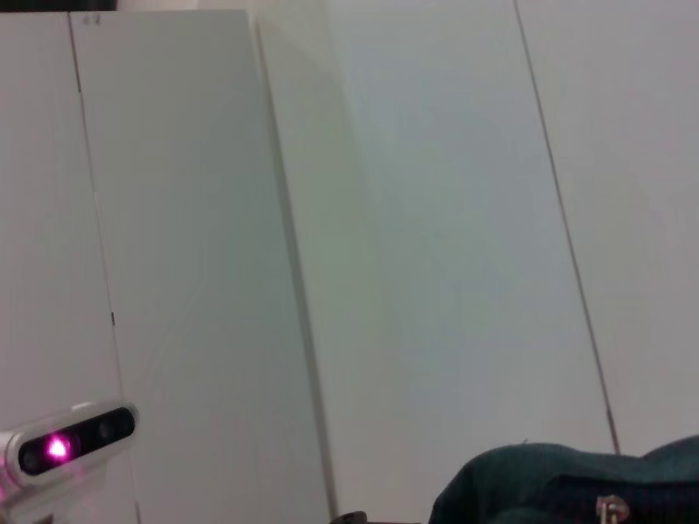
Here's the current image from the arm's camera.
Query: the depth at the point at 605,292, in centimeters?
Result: 52.9
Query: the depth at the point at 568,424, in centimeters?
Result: 58.7
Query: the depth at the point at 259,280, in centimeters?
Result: 105.0
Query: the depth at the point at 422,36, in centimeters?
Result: 70.0
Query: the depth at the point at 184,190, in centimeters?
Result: 104.1
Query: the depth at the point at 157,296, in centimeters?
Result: 99.4
